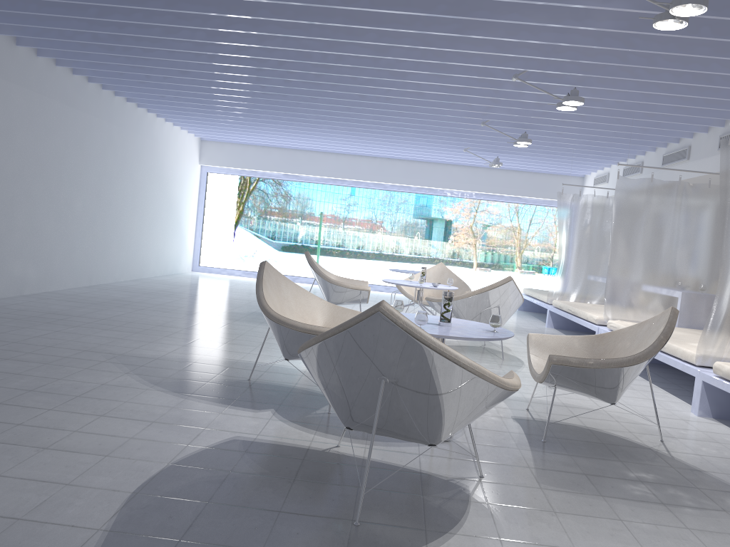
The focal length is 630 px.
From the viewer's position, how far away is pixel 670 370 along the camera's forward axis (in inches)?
239

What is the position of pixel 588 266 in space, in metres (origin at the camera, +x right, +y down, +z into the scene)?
(3.05, -0.09, 8.62)

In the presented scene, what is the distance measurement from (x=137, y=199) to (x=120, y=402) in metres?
6.55

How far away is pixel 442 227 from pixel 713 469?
10331 mm

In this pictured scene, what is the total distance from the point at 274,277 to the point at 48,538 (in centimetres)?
225

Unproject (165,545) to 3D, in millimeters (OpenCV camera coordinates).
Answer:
(-587, 801, 1861)

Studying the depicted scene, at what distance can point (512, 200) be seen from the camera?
11.5m

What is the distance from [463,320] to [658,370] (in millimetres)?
3202

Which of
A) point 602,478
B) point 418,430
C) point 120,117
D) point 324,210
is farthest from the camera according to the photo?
point 324,210

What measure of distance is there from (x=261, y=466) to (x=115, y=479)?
554 mm

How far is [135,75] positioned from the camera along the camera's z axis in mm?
7075

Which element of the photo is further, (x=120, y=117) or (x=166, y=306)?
(x=120, y=117)

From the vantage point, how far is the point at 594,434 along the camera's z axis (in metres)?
3.53

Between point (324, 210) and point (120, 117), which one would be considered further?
point (324, 210)

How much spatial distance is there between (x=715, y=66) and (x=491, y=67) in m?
1.65

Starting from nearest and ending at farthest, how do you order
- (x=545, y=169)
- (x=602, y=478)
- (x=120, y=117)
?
(x=602, y=478)
(x=120, y=117)
(x=545, y=169)

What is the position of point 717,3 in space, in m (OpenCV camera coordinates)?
(2.05, -1.57, 3.68)

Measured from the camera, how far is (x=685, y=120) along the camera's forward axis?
6.42 meters

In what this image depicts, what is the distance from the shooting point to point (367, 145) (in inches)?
411

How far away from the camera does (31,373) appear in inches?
141

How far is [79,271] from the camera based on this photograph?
7739mm

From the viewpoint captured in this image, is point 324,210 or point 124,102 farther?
point 324,210

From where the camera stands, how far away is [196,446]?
271cm
